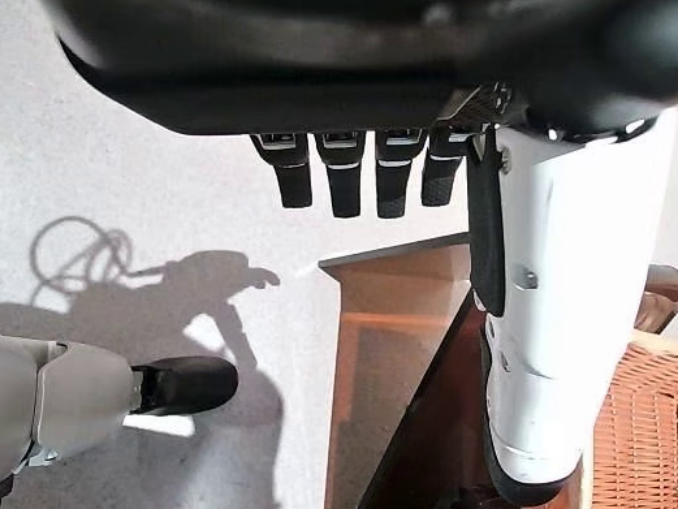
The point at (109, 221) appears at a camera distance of 54 centimetres.
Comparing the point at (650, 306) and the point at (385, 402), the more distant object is the point at (385, 402).
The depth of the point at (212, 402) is 52 centimetres.
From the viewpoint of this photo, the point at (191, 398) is 49 centimetres away.
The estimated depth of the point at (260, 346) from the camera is 58 centimetres.
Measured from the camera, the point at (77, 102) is 56 centimetres away.
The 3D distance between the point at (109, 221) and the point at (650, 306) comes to 65 centimetres.
